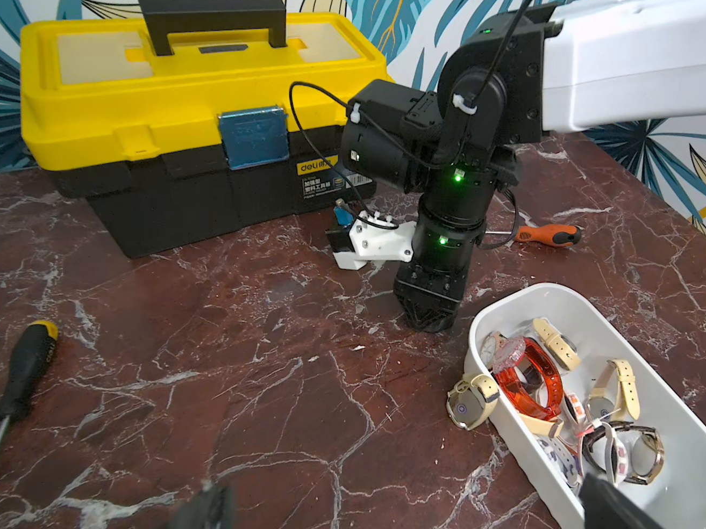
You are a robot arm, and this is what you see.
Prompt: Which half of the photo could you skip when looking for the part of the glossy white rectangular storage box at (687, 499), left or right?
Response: left

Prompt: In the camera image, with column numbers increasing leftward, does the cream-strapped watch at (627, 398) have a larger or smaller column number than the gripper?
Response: smaller

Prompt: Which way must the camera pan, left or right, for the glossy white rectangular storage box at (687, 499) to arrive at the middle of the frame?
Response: right

